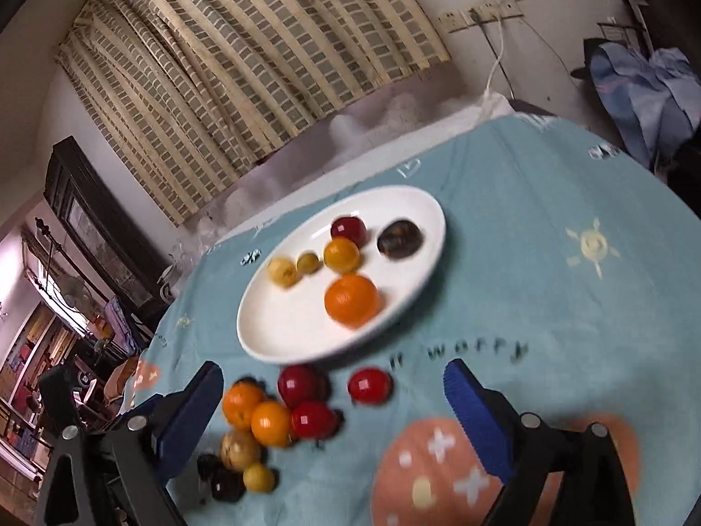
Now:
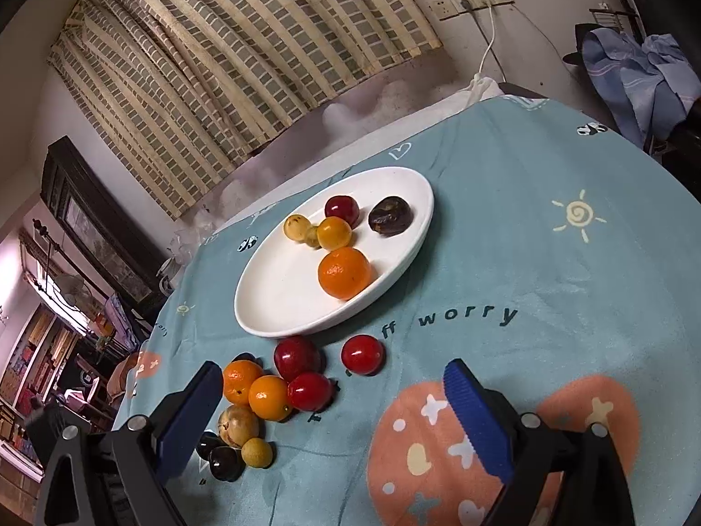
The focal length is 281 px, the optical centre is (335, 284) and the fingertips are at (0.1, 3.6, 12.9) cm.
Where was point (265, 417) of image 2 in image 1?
[267, 444]
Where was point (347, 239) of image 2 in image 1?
[354, 262]
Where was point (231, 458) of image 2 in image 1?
[232, 481]
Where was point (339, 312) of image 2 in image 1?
[346, 341]
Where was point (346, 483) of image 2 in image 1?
[349, 513]
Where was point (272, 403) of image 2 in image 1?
[275, 430]
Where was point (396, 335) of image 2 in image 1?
[404, 367]
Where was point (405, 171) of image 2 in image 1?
[415, 192]
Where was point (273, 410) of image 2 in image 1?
[276, 437]
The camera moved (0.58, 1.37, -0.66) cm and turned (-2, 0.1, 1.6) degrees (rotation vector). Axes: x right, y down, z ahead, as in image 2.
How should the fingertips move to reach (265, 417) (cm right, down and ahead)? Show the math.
Match in image 1: (267, 444)
Lens distortion: too large to triangulate
Depth ≈ 20.0 cm
Right of the camera ≈ -5.6 cm
Down from the camera ≈ 10.5 cm
Offset = (right, down, depth) − fingertips = (-5.6, 10.5, 20.0) − (0.1, 3.6, 12.9) = (-5.7, 6.9, 7.1) cm
Is that point where the fingertips would close? no
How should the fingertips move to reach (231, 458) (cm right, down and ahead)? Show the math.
Match in image 1: (232, 481)
Lens distortion: too large to triangulate
Depth ≈ 19.2 cm
Right of the camera ≈ -8.7 cm
Down from the camera ≈ 14.7 cm
Offset = (right, down, depth) − fingertips = (-8.7, 14.7, 19.2) − (0.1, 3.6, 12.9) = (-8.8, 11.1, 6.3) cm
Is that point where the fingertips would close? no
